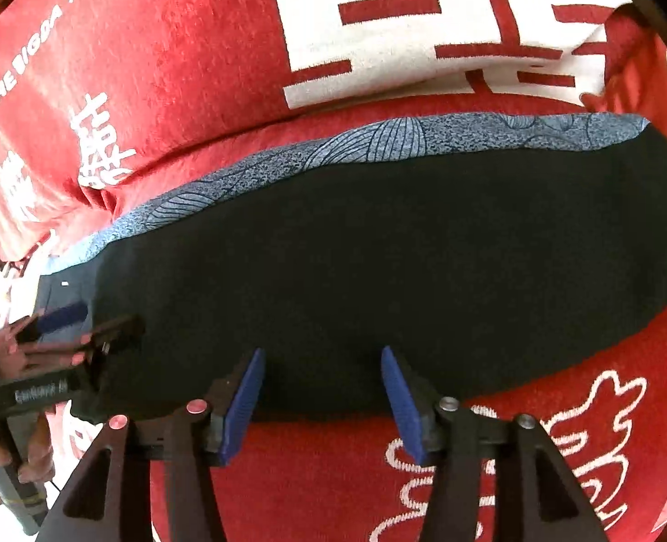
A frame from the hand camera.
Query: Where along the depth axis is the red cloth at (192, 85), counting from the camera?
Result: That's 0.185 m.
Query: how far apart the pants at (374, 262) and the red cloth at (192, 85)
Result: It comes to 0.220 m.
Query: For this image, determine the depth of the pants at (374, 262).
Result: Its depth is about 0.147 m.
